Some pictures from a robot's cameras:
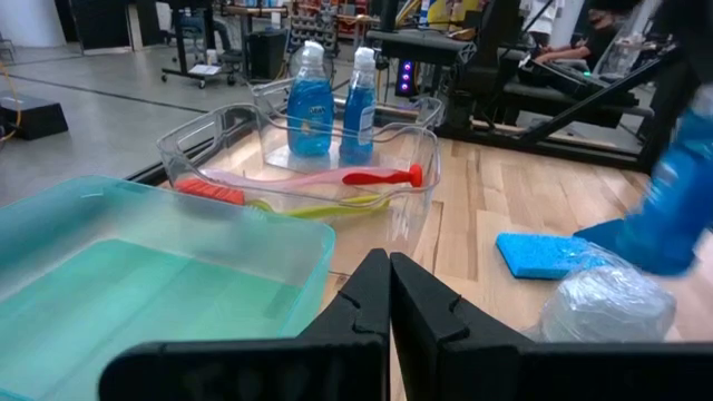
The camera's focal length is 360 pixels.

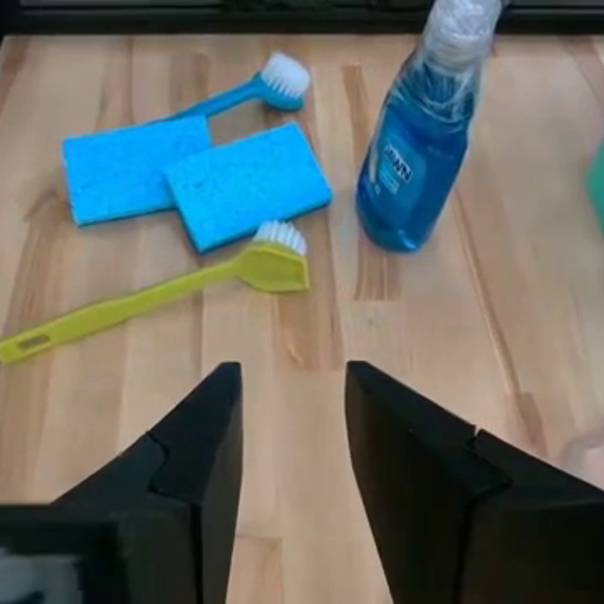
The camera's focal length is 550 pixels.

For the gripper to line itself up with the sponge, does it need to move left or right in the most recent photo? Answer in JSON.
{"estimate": "left"}
